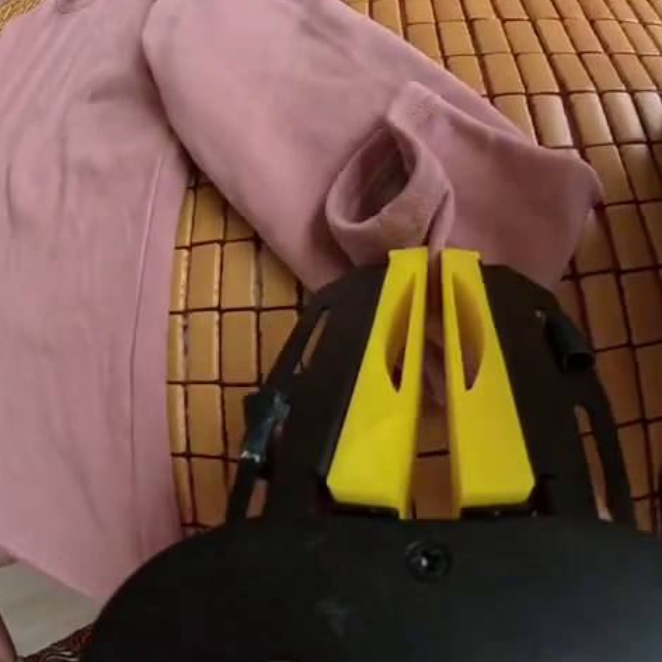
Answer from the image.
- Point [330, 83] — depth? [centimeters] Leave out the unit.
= 20.5
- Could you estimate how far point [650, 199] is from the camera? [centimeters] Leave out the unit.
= 15.6
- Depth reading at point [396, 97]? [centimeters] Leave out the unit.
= 19.1
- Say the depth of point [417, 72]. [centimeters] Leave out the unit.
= 18.9
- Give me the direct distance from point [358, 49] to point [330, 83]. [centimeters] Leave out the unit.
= 3.0
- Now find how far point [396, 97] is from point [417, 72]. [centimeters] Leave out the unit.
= 2.2
